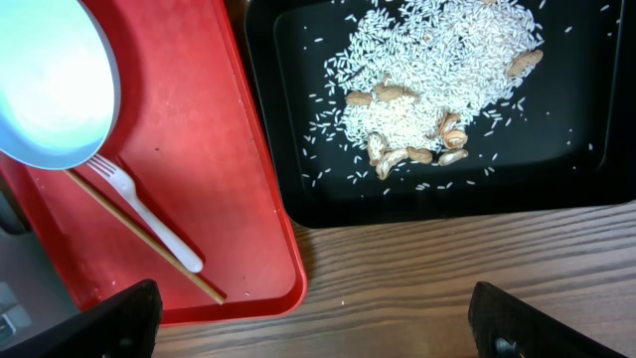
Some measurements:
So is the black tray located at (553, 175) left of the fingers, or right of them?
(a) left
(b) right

(b) right

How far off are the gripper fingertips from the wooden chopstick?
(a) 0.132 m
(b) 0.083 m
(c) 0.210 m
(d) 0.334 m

(d) 0.334 m

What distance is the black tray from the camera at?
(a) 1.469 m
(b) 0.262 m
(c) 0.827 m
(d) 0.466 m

(b) 0.262 m

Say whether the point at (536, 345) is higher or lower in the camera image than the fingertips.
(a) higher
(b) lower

(b) lower

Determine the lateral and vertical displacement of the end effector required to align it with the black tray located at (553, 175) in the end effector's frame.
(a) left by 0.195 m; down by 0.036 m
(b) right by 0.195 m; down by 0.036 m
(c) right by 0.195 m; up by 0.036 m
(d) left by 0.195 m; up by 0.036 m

(b) right by 0.195 m; down by 0.036 m

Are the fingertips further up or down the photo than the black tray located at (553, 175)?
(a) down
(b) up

(a) down

